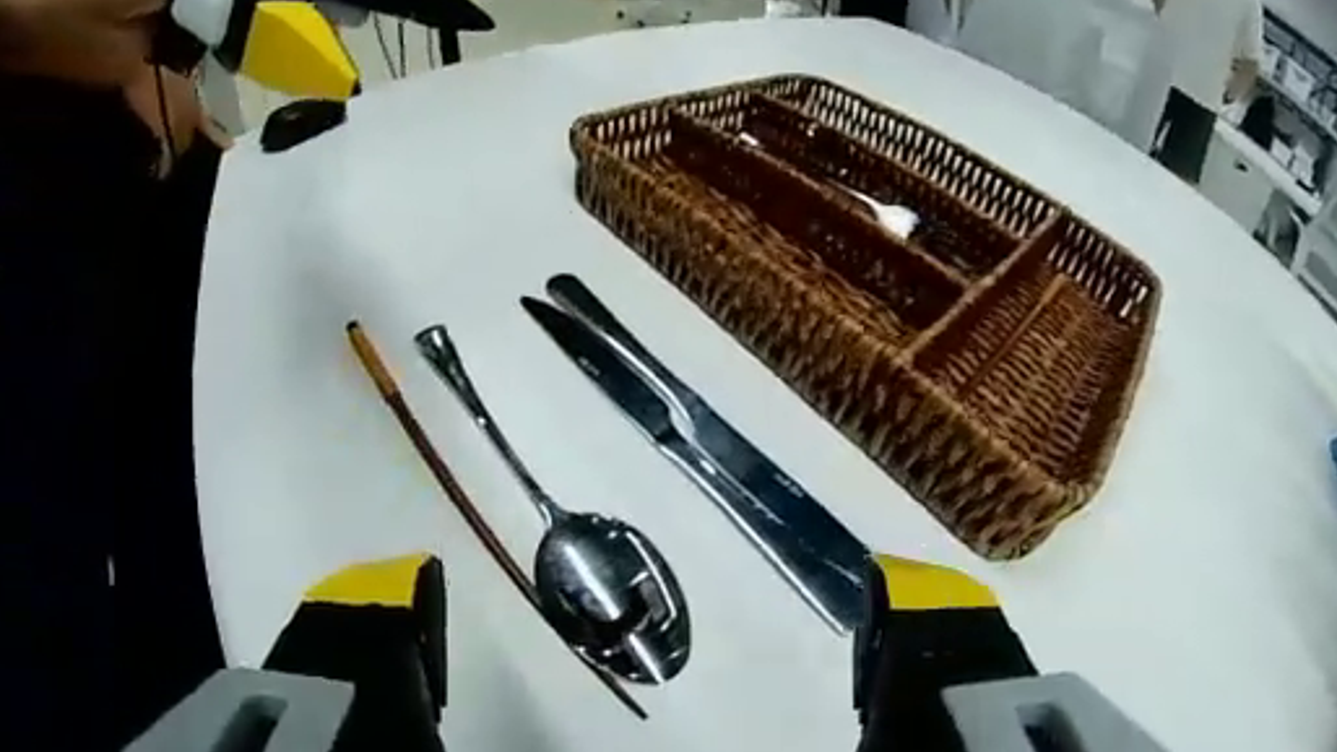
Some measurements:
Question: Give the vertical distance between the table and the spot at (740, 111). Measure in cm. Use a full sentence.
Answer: Relative to the table, the height of the spot at (740, 111) is 3.0 centimetres.

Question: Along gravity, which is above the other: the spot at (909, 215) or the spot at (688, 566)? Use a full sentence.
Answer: Of the spot at (909, 215) and the spot at (688, 566), the spot at (909, 215) is higher.

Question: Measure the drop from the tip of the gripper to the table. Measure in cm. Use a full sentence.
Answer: The tool tip's height over the table is 6.8 centimetres.

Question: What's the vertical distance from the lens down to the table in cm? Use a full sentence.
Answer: The lens's height over the table is 19.5 centimetres.

